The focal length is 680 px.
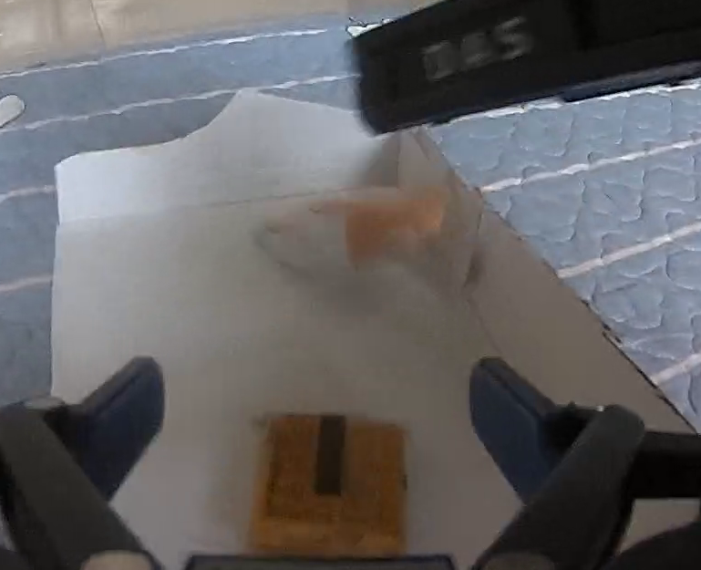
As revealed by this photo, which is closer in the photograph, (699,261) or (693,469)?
(693,469)

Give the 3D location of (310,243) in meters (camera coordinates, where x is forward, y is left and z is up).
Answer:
(0.296, 0.017, 0.018)

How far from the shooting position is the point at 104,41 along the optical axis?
1.67 meters

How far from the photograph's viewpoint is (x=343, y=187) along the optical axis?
321 millimetres

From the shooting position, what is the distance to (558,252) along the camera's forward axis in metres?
0.32

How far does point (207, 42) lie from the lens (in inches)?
18.24

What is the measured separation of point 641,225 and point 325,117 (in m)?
0.18

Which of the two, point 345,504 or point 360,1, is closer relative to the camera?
point 345,504

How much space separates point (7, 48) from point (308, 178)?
1.70 meters

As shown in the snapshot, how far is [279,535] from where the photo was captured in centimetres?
18.3

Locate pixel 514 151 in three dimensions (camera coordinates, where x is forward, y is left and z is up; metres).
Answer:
(0.389, -0.097, 0.077)

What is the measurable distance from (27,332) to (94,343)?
31 millimetres

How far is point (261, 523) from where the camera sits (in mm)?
185

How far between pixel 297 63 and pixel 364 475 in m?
0.33

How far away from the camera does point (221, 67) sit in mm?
436

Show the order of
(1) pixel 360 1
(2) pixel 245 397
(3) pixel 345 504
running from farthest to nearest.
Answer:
(1) pixel 360 1
(2) pixel 245 397
(3) pixel 345 504

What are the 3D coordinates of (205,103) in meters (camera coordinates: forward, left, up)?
(0.398, 0.088, 0.110)

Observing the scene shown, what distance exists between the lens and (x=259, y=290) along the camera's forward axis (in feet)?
0.92

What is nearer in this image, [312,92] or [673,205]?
[673,205]

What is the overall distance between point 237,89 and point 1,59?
1.51 meters

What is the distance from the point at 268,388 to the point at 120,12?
1.90 metres

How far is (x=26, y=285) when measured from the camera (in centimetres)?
27.1

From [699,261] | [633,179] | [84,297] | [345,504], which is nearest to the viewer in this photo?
[345,504]
